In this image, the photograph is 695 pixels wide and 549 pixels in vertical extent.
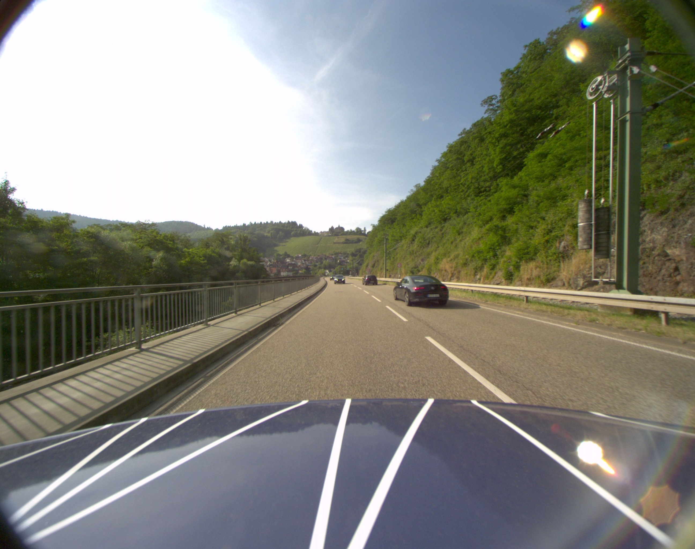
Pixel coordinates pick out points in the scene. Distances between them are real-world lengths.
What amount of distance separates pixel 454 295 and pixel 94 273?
37.8m

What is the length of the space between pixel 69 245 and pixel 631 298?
133 ft

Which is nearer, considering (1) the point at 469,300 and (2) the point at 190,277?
(1) the point at 469,300

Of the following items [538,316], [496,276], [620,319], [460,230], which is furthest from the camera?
[460,230]

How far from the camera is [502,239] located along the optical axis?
2630 cm

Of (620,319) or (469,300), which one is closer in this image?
(620,319)

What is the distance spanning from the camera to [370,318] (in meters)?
9.20

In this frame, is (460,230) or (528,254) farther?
(460,230)

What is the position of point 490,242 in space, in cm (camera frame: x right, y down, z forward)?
(1522, -370, 2628)

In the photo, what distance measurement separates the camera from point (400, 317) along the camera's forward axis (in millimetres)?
9114

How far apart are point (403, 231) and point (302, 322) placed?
5871cm

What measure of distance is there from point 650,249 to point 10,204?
47734 millimetres

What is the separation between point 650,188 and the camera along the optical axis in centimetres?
1308

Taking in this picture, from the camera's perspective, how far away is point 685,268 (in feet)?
35.8

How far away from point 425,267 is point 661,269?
33.0 metres

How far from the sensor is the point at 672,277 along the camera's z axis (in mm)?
11333

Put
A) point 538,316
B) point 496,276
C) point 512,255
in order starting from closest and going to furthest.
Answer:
1. point 538,316
2. point 512,255
3. point 496,276

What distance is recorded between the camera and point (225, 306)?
8.08 m

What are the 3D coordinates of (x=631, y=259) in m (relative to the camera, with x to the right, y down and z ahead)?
(7.74, -0.49, 6.69)

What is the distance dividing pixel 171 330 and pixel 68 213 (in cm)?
3148

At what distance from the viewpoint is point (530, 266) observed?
20.2 meters

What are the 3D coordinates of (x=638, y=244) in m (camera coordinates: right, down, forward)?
(7.88, -0.88, 6.65)

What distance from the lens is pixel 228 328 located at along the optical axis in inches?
279
